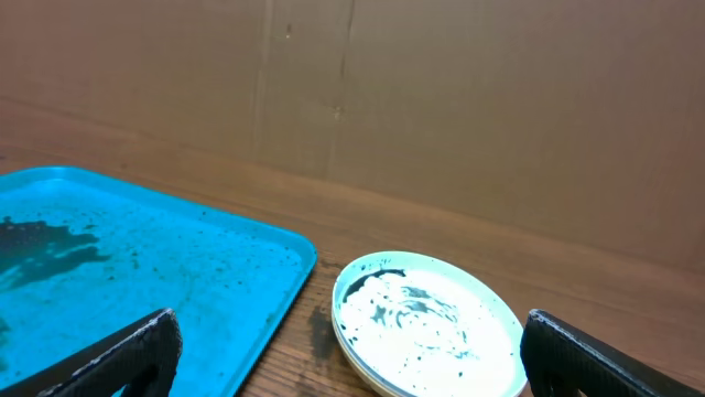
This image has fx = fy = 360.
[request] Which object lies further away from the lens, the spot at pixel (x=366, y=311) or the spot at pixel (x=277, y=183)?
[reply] the spot at pixel (x=277, y=183)
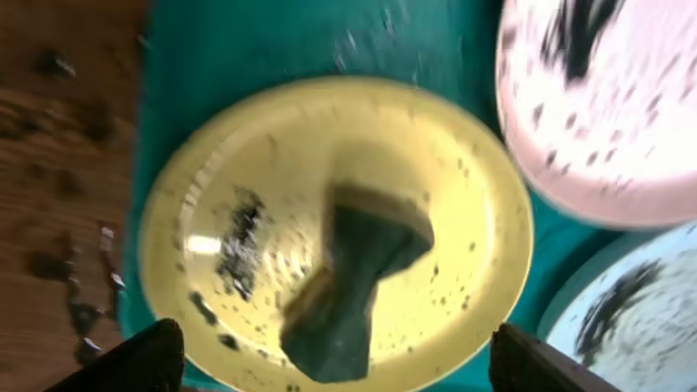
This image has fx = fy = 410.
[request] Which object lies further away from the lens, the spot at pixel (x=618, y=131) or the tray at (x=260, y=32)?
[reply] the spot at pixel (x=618, y=131)
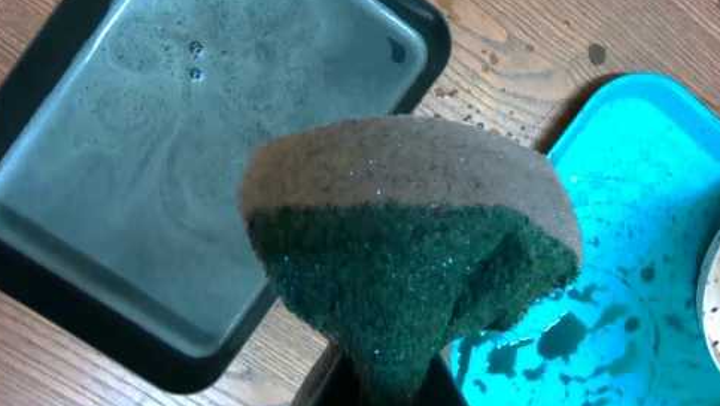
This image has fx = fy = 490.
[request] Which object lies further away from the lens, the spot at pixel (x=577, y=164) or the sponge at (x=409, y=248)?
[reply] the spot at pixel (x=577, y=164)
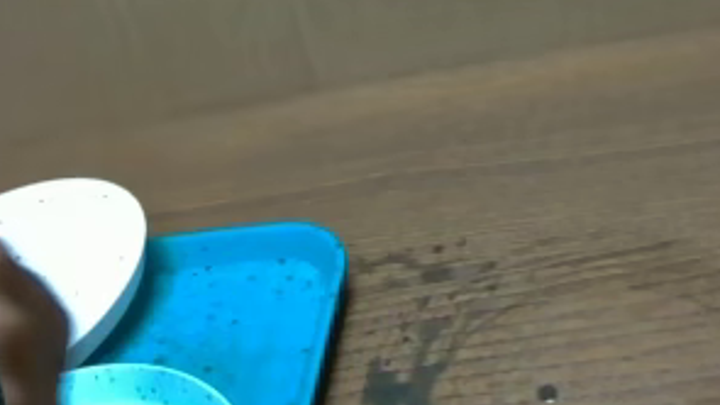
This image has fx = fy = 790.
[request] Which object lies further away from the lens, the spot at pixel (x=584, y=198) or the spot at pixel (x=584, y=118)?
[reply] the spot at pixel (x=584, y=118)
